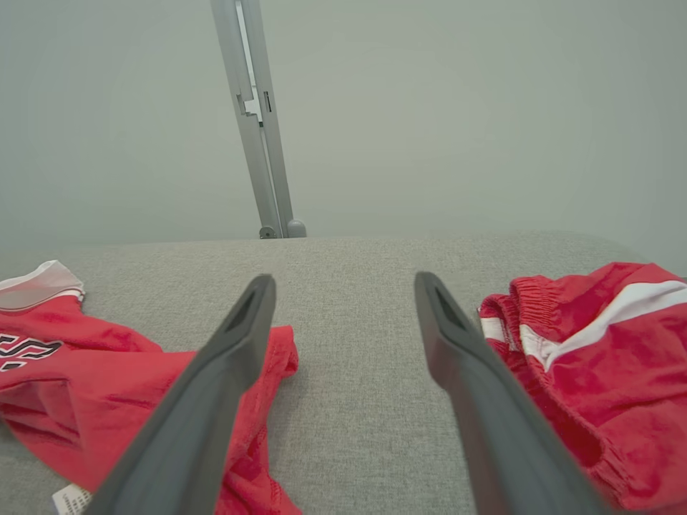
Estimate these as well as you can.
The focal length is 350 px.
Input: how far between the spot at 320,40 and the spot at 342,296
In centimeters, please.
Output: Around 47.6 cm.
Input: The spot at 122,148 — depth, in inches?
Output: Around 27.1 in.
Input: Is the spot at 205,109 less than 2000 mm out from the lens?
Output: Yep.
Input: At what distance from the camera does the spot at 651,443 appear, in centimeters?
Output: Around 17.3 cm.
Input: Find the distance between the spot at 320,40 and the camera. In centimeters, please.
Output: Around 58.4 cm.
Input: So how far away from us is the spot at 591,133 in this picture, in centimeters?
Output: Around 63.1 cm.
